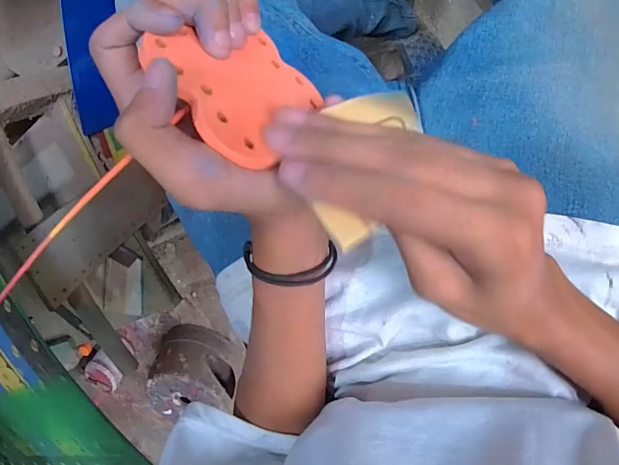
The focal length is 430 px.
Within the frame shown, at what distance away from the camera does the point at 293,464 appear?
22.6 centimetres

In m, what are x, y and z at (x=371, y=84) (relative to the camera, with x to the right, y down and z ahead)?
(0.039, -0.101, 0.278)

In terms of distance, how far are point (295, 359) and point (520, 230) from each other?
155 millimetres

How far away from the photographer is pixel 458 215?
0.439ft

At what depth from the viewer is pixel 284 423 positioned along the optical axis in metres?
0.263

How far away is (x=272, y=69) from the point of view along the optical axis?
179mm

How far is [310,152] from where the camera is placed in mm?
145

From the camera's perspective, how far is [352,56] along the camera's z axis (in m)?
0.287

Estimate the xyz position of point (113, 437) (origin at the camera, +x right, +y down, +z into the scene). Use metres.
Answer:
(-0.190, 0.178, 0.332)

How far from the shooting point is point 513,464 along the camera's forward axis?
7.09 inches

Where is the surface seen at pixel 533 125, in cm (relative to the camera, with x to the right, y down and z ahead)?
(14.5, -7.6, 25.2)

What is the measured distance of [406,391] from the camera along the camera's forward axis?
0.271 meters

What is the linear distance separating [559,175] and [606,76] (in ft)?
0.284

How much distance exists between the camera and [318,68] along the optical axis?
266 mm
